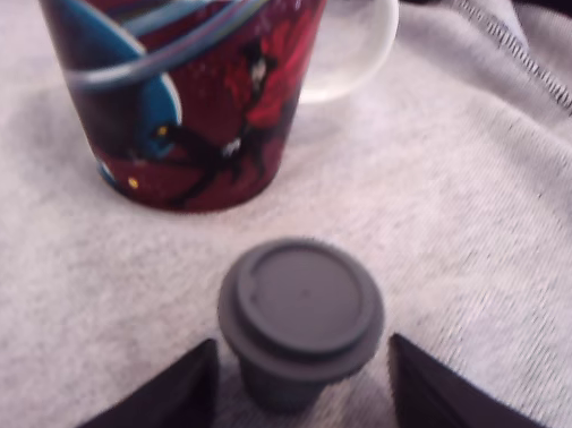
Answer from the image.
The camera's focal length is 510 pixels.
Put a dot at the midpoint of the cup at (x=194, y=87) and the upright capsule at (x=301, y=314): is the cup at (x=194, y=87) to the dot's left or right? left
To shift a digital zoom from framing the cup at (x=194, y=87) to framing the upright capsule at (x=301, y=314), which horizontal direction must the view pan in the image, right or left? right
